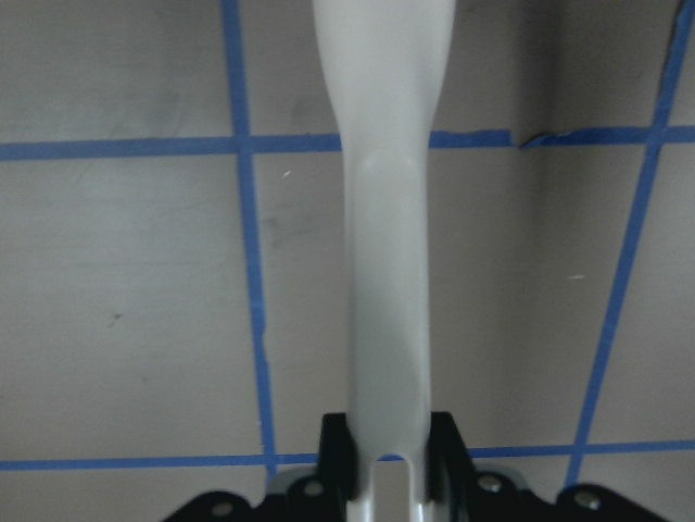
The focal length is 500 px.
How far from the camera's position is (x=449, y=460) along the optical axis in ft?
0.420

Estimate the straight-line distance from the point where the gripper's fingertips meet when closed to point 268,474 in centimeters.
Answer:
26.9

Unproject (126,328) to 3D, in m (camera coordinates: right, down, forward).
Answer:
(-0.152, 0.048, 0.335)

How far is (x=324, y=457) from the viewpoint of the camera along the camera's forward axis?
12.9 centimetres

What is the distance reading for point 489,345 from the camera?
13.68 inches

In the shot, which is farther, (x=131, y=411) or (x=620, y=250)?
(x=131, y=411)

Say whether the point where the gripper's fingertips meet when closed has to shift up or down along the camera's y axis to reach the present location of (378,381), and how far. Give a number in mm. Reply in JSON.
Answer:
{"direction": "up", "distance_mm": 25}

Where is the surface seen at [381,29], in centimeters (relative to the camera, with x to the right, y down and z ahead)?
(0.8, -6.4, 14.1)

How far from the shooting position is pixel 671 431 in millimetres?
385

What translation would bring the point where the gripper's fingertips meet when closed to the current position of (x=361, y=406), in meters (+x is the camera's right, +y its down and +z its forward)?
(-0.009, -0.017, -0.015)

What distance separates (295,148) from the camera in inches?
11.31

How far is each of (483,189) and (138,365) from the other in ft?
0.849

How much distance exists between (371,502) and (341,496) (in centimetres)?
3.3

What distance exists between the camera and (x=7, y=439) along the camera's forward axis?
1.222 ft

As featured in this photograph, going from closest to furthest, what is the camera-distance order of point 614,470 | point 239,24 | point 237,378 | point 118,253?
1. point 239,24
2. point 118,253
3. point 237,378
4. point 614,470

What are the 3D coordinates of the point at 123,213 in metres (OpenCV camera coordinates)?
(-0.138, -0.026, 0.301)

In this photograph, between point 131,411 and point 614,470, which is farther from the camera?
point 614,470

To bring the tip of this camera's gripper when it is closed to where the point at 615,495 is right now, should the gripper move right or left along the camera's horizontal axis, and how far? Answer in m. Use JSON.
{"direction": "right", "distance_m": 0.045}

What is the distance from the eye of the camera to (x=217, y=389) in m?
0.358

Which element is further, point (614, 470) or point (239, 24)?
point (614, 470)

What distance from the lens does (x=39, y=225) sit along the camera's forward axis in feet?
0.992

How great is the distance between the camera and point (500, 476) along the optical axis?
0.115m

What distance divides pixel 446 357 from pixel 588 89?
7.46 inches

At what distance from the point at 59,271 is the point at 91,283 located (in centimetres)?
2.0

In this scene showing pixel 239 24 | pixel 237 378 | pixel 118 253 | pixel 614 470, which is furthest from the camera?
pixel 614 470

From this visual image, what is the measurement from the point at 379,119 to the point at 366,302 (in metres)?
0.053

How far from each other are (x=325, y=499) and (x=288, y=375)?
0.251 m
